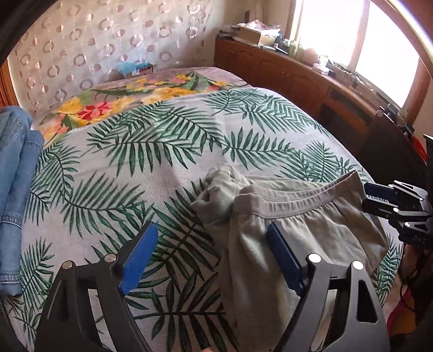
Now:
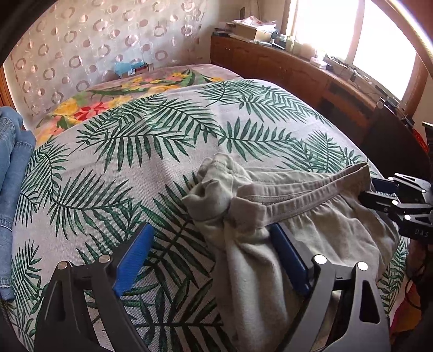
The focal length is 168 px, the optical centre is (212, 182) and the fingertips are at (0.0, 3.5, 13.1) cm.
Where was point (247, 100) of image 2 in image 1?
[250, 110]
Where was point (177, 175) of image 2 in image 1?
[186, 181]
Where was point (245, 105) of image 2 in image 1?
[248, 115]
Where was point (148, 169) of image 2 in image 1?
[159, 175]
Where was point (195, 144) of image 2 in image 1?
[202, 152]
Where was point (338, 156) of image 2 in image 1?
[333, 166]
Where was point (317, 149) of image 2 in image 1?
[314, 159]
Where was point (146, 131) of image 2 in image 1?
[156, 138]
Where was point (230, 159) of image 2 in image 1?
[233, 169]
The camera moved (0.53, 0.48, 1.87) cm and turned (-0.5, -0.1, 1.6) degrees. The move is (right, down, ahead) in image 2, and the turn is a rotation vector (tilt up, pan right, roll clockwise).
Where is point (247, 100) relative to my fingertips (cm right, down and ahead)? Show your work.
Same point in image 1: (250, 110)
Lens distortion: too large to triangulate
Estimated depth: about 24.6 cm
Right of the camera: about 5.6 cm
Down from the camera: about -13.3 cm
Offset = (right, down, depth) - fingertips = (5.6, -13.3, 24.6) - (0.0, 3.5, 13.1) = (5.6, -16.8, 11.5) cm
Between the fingers? no
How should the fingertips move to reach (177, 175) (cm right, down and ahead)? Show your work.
Same point in image 1: (186, 181)
Lens distortion: small
Without the rotation = (186, 181) rotated by (0.5, 0.1, -1.6) degrees = (186, 180)
Shift in x = 186 - 177 = 9 px, too small to triangulate
Estimated depth: about 14.9 cm
Right of the camera = (x - centre x) * depth / focal length = (177 - 212) * 14.9 / 168 = -3.1 cm
Down from the camera = (y - centre y) * depth / focal length = (175 - 182) * 14.9 / 168 = -0.6 cm
Offset = (right, down, depth) - fingertips = (-3.1, -0.6, 14.9) - (0.0, 3.5, 13.1) = (-3.1, -4.1, 1.8) cm
Between the fingers? no
